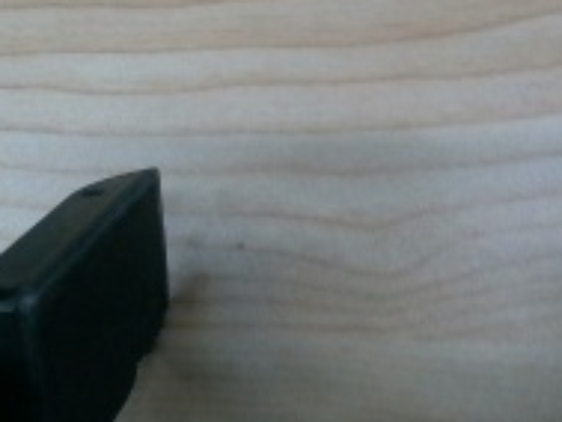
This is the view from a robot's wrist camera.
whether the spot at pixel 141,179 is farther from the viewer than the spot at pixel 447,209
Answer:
No
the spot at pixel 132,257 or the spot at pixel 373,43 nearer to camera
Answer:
spot at pixel 132,257
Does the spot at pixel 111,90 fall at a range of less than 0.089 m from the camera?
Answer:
No
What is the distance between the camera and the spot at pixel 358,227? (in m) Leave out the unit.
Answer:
0.112
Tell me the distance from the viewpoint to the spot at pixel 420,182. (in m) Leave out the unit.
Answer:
0.114
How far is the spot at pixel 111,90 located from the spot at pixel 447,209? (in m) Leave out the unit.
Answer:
0.067
